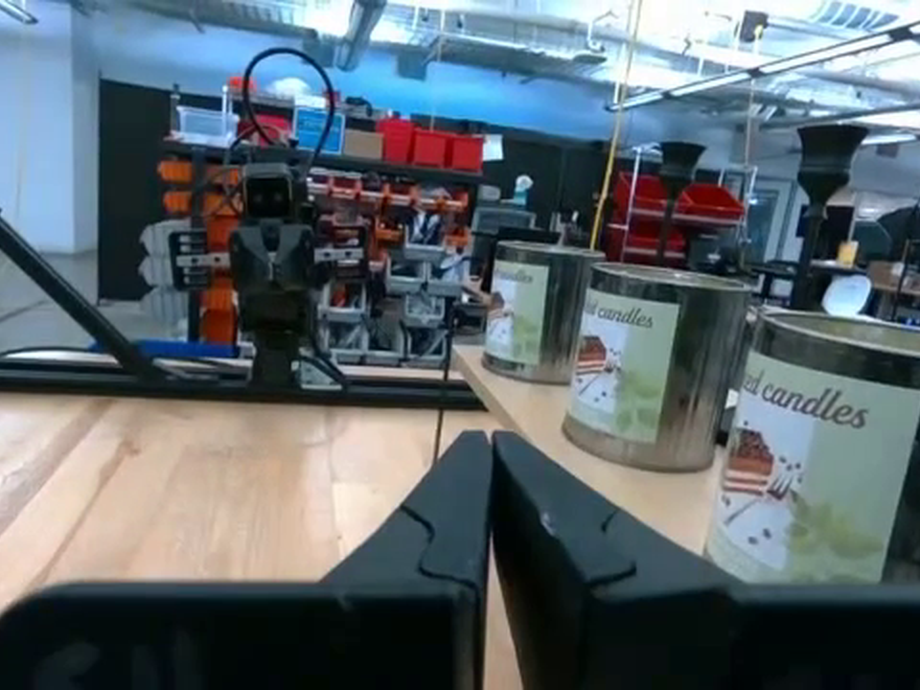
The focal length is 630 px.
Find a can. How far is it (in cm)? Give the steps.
Position in the image: (662, 322)
Opposite edges: (576, 355), (730, 381)
Apparent span = √((730 - 576)² + (381 - 355)²) = 156 px
Actual span ≈ 7.1 cm
Distance = focal length × actual span / apparent span = 630 × 7.1 / 156 = 28.7 cm
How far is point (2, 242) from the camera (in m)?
0.684
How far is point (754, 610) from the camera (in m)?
0.035
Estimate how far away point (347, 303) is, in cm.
243.6
